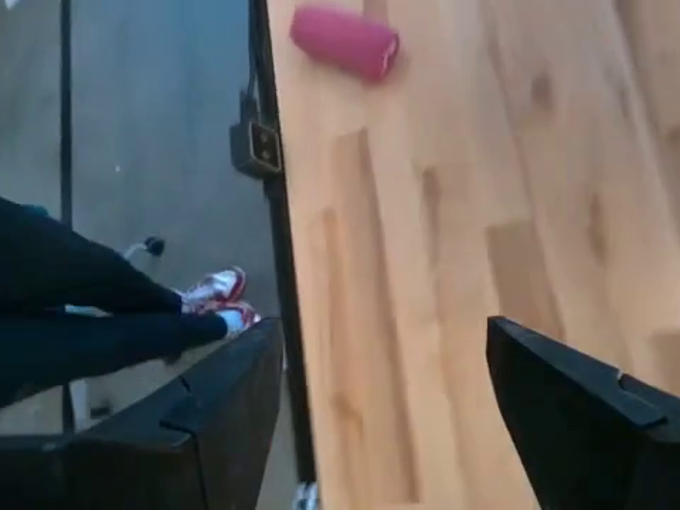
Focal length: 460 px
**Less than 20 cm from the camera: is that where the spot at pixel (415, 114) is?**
no

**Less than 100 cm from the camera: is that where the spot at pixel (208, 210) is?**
no

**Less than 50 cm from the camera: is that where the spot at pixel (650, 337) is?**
yes

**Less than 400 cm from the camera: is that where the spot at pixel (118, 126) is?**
yes

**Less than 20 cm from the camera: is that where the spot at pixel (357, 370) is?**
no

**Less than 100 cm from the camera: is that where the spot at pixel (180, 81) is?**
no

